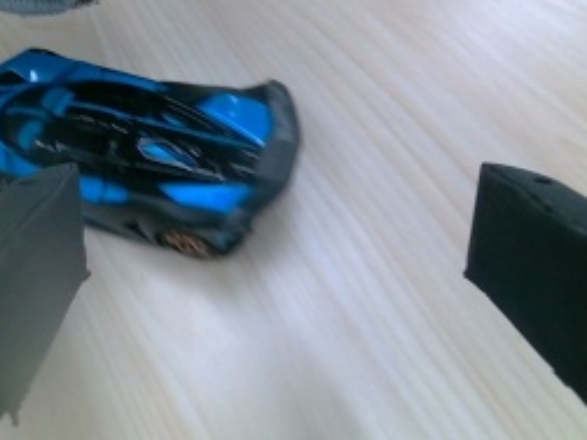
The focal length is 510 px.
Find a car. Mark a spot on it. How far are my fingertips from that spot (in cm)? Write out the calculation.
Where the fingertips would meet: pixel (273, 187), depth ≈ 11.2 cm
Car: pixel (181, 148), depth ≈ 18.9 cm
Ahead = object depth - fingertip depth = 18.9 - 11.2 = 7.7 cm
Right of the fingertips ≈ -2.8 cm
Down from the fingertips ≈ -1.0 cm
Distance = √(ahead² + right² + down²) = √(7.7² + (-2.8)² + (-1.0)²) = 8.3 cm
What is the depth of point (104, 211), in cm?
18.8
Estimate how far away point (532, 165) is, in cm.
21.7
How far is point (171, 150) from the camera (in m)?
0.19
